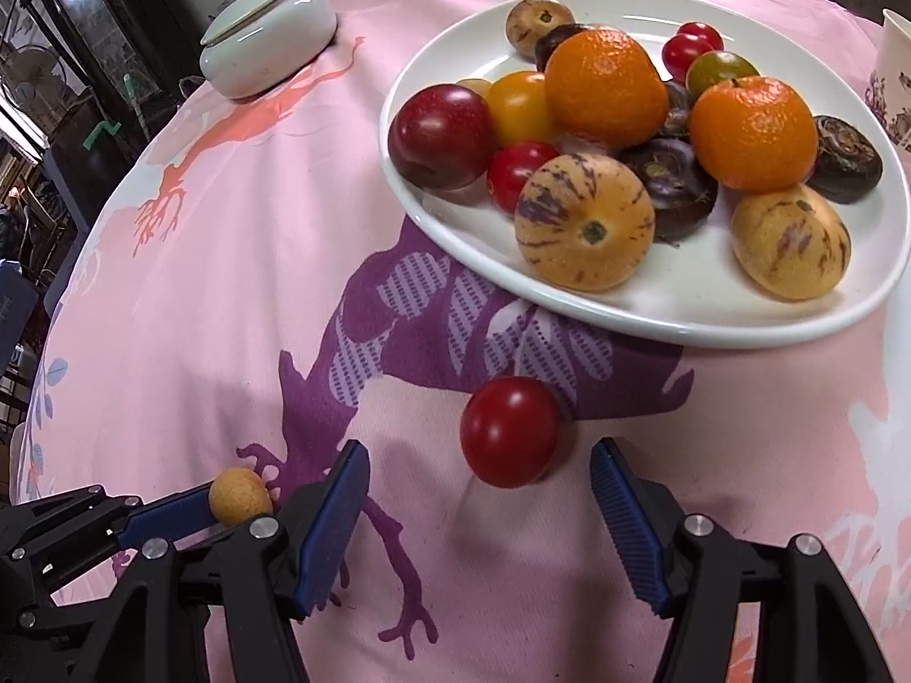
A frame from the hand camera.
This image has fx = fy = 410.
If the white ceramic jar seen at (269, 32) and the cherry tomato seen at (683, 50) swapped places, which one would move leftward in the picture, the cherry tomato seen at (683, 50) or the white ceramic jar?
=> The cherry tomato
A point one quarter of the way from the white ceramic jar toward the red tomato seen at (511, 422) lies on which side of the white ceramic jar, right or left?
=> Right
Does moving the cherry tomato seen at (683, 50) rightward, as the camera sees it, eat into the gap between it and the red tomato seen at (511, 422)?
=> No
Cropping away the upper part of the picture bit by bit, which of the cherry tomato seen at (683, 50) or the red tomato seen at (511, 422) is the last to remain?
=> The red tomato
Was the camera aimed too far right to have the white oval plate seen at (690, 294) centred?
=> No
